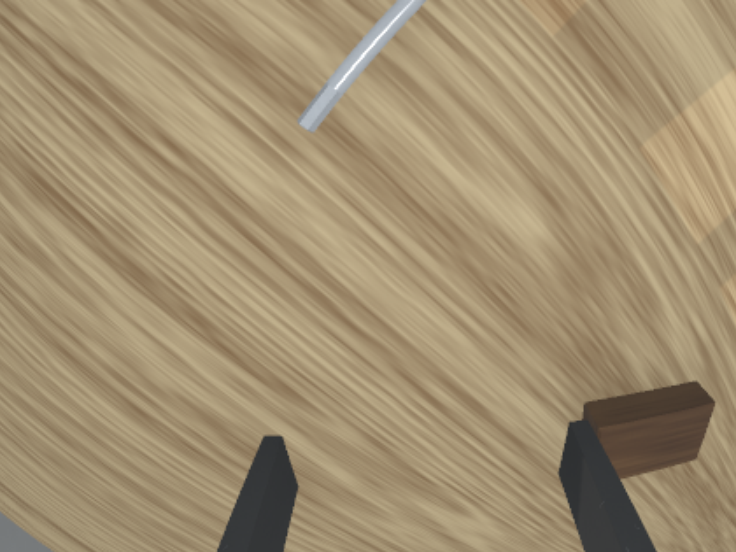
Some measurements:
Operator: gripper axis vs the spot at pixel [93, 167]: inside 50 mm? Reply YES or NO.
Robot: NO
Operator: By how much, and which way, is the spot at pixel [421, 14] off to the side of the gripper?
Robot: Should be 1 mm to the left.
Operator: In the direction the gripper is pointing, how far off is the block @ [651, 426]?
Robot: 10 mm.
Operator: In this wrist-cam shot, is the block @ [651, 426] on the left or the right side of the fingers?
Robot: Confirmed: right.
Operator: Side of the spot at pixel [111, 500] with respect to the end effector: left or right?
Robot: From what I can see, left.
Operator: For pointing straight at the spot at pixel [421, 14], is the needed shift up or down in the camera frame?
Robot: Head up to aim at the spot at pixel [421, 14].
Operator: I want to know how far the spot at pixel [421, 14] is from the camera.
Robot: Estimated at 79 mm.
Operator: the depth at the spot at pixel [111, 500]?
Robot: 148 mm.
